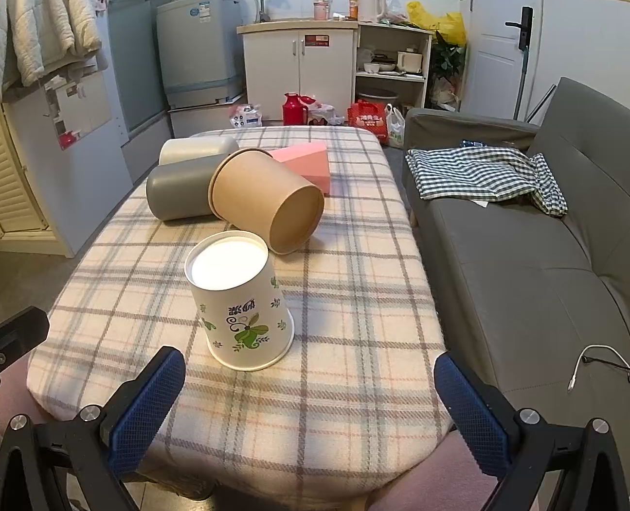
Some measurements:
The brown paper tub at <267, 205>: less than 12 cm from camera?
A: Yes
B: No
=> B
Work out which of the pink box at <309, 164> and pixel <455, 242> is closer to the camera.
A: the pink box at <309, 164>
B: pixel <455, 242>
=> A
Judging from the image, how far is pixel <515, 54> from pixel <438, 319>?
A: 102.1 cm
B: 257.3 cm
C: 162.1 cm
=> C
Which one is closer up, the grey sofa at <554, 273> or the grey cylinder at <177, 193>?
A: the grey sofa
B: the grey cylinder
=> B
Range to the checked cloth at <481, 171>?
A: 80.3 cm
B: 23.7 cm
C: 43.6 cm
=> A
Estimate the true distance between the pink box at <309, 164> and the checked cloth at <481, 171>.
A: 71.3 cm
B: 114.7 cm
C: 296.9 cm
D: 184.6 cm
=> A
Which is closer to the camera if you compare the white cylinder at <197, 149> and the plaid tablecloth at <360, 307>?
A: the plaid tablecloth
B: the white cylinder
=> A
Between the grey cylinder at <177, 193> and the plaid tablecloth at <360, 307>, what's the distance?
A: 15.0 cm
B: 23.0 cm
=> B
